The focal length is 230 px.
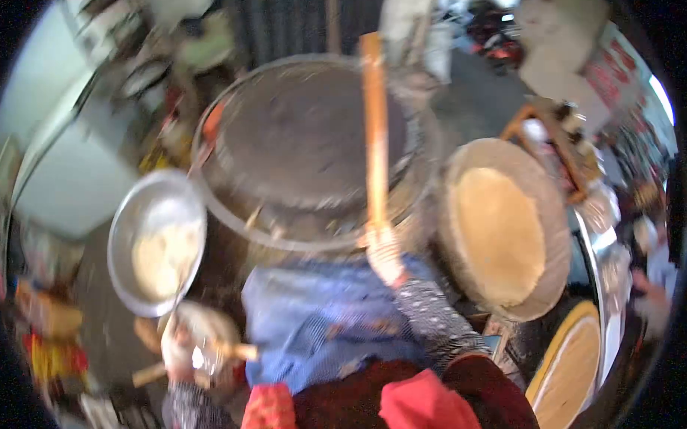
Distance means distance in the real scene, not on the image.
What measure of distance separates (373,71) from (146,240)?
978mm

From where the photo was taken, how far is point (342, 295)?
0.57 m

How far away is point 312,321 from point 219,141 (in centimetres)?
57.6

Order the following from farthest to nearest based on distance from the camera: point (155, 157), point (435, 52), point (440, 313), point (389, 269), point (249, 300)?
1. point (435, 52)
2. point (155, 157)
3. point (249, 300)
4. point (389, 269)
5. point (440, 313)

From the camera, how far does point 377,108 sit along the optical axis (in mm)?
424

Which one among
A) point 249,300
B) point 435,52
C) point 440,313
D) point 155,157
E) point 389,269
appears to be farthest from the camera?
point 435,52

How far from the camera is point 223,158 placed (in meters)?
0.57

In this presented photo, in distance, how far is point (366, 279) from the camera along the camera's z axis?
63.0 cm

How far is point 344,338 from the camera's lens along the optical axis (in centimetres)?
45.6

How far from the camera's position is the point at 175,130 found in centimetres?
95.0

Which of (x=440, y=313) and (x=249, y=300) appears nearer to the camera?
(x=440, y=313)

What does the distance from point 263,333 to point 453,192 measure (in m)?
0.66

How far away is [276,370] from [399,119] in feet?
2.65

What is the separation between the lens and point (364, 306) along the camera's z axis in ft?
1.81

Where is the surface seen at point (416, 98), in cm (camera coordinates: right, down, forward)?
(43.4, -68.0, 118.0)

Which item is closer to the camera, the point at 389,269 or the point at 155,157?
the point at 389,269

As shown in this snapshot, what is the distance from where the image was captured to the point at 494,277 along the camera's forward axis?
59.5 centimetres

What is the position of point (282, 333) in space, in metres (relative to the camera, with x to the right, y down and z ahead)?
(-0.138, 0.273, 0.459)

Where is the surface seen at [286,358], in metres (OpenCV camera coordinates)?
(-0.122, 0.317, 0.417)

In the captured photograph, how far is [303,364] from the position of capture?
400 millimetres

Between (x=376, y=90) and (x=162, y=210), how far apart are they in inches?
33.70

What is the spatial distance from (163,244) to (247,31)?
1.23 metres

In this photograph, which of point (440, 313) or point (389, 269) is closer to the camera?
point (440, 313)
